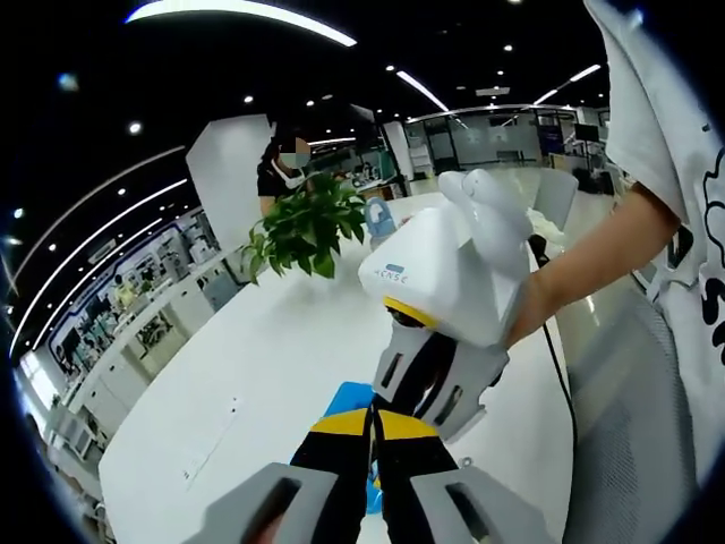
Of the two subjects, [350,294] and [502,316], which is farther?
[350,294]

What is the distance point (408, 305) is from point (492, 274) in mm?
40

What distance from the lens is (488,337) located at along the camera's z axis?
99mm

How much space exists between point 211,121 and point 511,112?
6278 millimetres

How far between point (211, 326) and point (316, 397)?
2.210 feet

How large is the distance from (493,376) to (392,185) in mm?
2293

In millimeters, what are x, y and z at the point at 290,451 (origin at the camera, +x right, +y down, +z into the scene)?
(-134, 253, 300)

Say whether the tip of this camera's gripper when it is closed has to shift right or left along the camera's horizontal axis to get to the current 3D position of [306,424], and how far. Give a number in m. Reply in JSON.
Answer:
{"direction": "left", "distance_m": 0.118}

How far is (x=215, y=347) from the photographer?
63.9cm

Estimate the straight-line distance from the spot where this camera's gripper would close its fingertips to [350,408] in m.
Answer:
0.25

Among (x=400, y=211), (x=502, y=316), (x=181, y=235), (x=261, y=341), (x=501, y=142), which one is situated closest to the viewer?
(x=502, y=316)

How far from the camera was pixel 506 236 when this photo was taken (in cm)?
8.3

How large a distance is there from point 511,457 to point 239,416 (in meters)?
0.48

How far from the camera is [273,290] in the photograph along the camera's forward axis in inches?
34.00

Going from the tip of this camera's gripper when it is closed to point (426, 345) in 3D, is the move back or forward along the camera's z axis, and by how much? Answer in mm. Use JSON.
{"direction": "forward", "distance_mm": 34}

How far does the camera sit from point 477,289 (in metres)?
0.09

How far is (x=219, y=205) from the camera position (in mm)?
2598

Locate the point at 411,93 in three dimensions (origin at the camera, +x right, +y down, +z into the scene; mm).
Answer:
(788, -4279, 3792)

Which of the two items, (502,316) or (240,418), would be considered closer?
(502,316)

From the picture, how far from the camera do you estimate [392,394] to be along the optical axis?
0.492ft

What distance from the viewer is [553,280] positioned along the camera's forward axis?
146mm

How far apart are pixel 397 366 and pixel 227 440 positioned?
423 millimetres

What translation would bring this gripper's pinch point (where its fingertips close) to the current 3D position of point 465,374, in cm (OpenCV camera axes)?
(4.9, -1.0, 1.1)

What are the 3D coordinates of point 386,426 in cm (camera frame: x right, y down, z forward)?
(0.5, 5.7, 9.0)

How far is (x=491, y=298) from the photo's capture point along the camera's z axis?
0.10 m

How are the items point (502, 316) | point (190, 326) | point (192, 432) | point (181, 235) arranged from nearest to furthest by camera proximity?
point (502, 316) < point (192, 432) < point (190, 326) < point (181, 235)

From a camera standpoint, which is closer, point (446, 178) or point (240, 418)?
point (446, 178)
